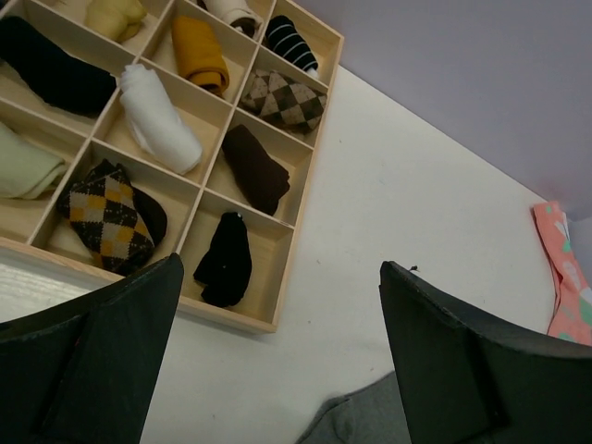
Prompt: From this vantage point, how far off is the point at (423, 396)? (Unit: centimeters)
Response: The depth is 9.9 cm.

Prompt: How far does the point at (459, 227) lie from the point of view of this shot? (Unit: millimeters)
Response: Around 617 mm.

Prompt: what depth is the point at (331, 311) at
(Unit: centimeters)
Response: Looks like 44.7 cm.

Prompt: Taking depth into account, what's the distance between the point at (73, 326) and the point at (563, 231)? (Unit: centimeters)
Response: Looks like 89.8 cm.

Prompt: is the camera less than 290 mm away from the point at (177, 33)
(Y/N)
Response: N.

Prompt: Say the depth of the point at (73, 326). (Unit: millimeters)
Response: 78 mm from the camera.

